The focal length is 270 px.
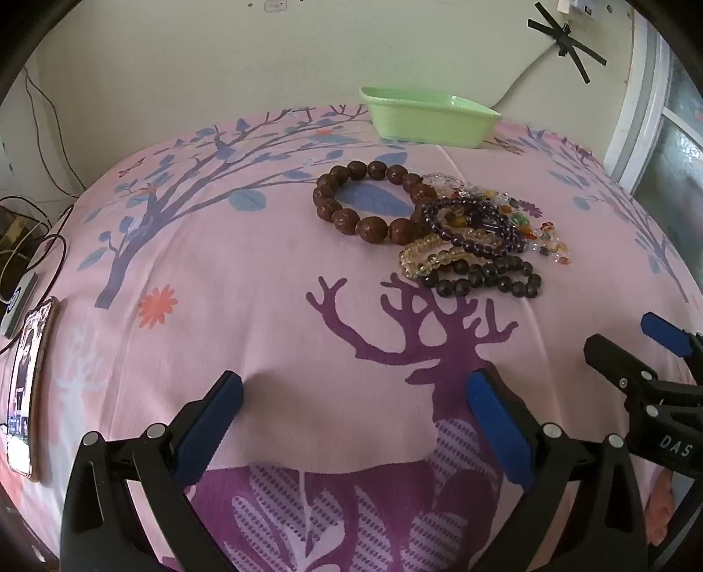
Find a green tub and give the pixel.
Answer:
(429, 119)

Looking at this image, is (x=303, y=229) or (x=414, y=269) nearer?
(x=414, y=269)

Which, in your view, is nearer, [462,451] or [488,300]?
[462,451]

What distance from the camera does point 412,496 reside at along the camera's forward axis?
0.274 feet

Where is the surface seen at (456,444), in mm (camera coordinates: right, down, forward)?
(44, 60, 95)

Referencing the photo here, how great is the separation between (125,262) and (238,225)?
4.22 inches

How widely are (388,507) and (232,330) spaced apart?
10.9 cm

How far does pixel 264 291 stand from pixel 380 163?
143 mm

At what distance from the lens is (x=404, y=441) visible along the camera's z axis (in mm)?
97

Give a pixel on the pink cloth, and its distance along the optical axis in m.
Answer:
[264, 308], 0.135 m

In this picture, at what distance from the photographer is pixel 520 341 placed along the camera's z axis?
4.76 inches

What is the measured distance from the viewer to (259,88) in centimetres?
32.4

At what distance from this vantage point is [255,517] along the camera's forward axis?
0.253 feet

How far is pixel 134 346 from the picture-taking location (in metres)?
0.119

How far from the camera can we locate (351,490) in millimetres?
86

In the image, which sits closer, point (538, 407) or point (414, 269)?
point (538, 407)

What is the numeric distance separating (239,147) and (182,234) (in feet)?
0.596

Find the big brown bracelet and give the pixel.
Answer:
(365, 200)

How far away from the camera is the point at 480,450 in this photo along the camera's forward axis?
9.2 cm

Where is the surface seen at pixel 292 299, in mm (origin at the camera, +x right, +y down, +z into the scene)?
(-31, 0, 138)
